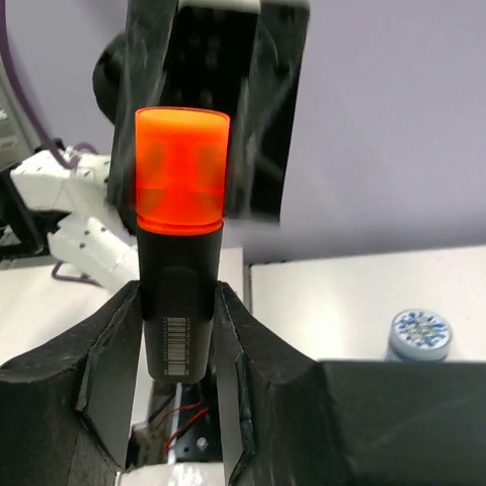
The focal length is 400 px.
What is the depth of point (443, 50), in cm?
53.2
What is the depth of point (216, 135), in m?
0.11
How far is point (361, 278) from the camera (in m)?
0.65
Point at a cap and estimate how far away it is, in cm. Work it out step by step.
Location: (180, 142)
Endpoints: (182, 108), (182, 234)
Apparent size = 234 - 108 = 126 px
Real size ≈ 3.5 cm
Depth = focal length · real size / apparent size = 400 · 3.5 / 126 = 11.1 cm
